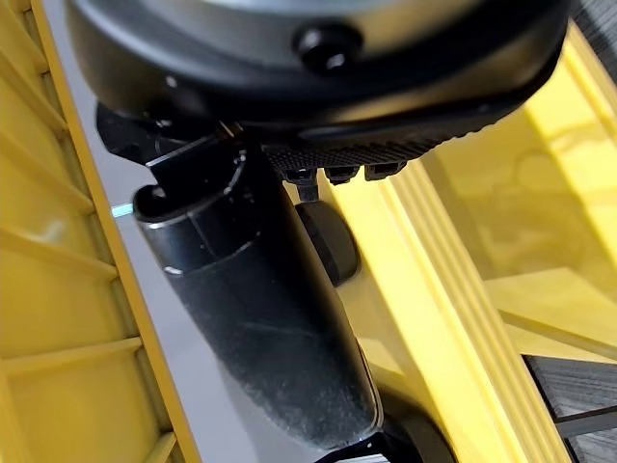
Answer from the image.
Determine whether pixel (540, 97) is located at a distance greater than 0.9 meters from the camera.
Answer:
No
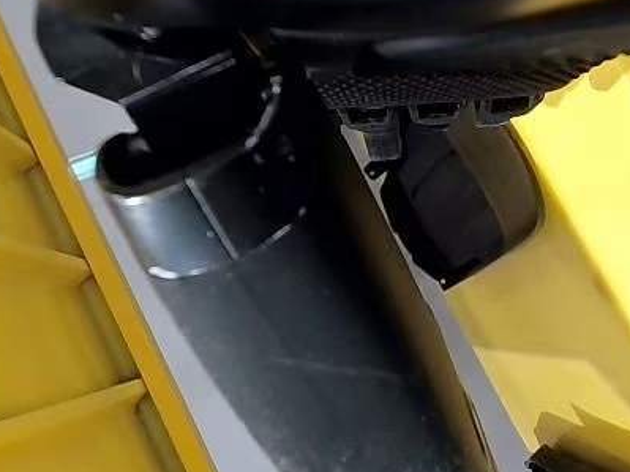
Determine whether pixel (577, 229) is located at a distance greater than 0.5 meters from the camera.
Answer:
No
